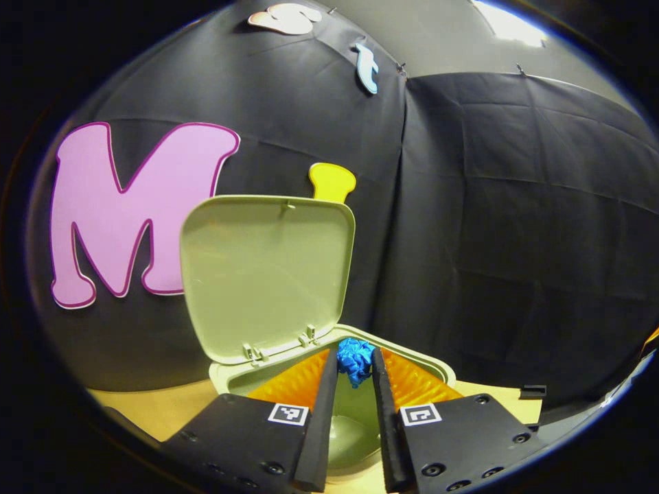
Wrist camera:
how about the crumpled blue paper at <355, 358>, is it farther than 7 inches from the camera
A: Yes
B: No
B

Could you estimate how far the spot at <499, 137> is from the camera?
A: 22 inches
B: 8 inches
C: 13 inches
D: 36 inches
A

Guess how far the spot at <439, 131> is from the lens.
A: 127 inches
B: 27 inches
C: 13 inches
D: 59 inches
B

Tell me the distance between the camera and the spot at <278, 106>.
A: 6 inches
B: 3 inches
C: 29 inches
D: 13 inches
D

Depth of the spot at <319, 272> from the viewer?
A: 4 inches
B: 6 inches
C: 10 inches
C

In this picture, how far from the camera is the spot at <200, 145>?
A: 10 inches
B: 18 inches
A

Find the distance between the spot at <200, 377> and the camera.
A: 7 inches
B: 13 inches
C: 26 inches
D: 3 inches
B

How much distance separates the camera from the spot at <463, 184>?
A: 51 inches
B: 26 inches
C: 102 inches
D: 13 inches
B

